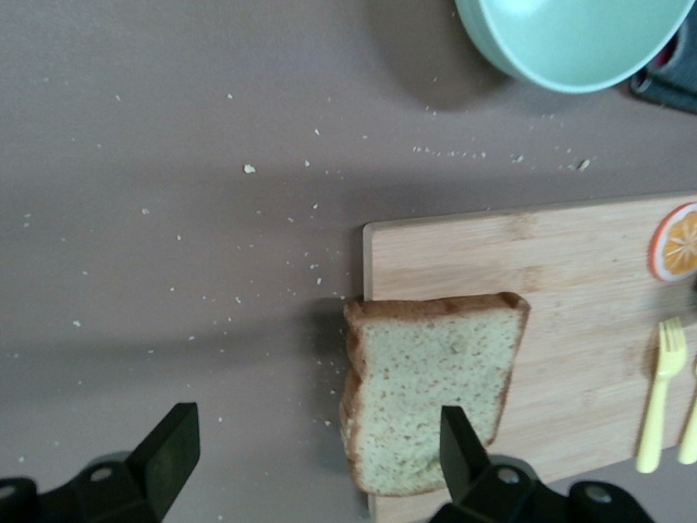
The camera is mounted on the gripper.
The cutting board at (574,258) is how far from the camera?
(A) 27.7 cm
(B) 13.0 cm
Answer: A
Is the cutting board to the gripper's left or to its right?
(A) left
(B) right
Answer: B
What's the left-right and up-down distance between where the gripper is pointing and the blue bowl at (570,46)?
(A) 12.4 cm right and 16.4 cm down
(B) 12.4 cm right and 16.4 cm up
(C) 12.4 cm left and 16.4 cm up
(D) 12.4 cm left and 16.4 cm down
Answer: B
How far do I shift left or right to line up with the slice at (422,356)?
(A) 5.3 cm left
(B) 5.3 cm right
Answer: B
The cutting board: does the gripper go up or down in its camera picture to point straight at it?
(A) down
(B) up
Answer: B
